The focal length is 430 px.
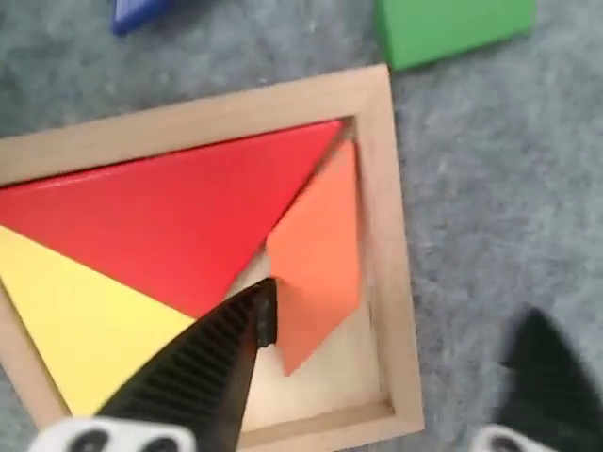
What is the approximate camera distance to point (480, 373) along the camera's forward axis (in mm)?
167

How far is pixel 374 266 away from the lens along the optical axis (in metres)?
0.14

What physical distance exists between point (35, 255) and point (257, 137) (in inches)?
2.86

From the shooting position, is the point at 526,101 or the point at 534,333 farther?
the point at 526,101

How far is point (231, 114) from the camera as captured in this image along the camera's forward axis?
115mm

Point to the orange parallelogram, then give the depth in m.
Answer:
[321,264], 0.134 m

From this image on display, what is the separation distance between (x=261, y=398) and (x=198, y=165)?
90mm

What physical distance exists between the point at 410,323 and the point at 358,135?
6.9 centimetres

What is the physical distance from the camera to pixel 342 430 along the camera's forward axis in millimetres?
158

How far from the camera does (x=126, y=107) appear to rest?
11.7 cm

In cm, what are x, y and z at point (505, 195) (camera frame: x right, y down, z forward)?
(6.9, -0.9, 14.2)

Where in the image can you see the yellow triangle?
[85,321]

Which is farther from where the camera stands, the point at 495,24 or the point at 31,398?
the point at 31,398

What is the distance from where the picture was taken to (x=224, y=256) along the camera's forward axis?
0.13 meters

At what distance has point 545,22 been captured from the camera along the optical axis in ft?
0.41

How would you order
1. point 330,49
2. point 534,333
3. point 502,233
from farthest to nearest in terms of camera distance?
point 502,233, point 330,49, point 534,333

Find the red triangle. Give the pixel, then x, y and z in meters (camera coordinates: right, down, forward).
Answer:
(171, 206), at (-0.036, -0.004, 0.122)

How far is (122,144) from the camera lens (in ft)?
0.37

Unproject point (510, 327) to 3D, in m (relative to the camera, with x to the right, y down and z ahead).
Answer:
(0.080, 0.040, 0.162)
